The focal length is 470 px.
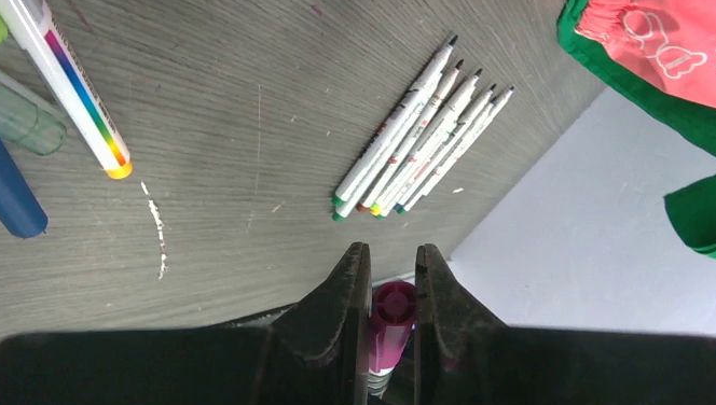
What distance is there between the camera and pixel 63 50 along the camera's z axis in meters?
0.126

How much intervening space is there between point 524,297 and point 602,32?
1.729 feet

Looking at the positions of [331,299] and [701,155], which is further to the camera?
[701,155]

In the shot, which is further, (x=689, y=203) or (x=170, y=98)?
(x=689, y=203)

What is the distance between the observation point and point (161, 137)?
184 millimetres

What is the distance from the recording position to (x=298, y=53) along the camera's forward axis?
199mm

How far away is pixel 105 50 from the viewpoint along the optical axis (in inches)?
5.66

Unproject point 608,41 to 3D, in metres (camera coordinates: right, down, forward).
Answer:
(0.212, -0.136, 0.373)

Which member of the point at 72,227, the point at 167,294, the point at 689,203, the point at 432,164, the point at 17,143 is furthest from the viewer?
the point at 689,203

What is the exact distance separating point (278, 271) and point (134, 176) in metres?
0.184

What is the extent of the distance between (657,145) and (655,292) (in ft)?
0.752

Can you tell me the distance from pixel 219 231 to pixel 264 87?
9.5cm

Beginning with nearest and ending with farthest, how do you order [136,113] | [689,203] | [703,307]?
[136,113]
[689,203]
[703,307]

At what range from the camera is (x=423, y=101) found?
0.962ft

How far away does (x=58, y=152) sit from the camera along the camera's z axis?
160 millimetres

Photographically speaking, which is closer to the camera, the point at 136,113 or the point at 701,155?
the point at 136,113

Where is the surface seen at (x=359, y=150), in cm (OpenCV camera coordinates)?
(0.2, -3.4, 30.2)

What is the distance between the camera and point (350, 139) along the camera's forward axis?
284 millimetres

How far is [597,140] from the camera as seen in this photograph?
28.79 inches

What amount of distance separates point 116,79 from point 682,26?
357mm

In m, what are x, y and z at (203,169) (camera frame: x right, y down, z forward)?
(-0.069, -0.015, 0.214)

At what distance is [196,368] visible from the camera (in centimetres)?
3.3

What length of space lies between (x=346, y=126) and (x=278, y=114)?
0.187 feet
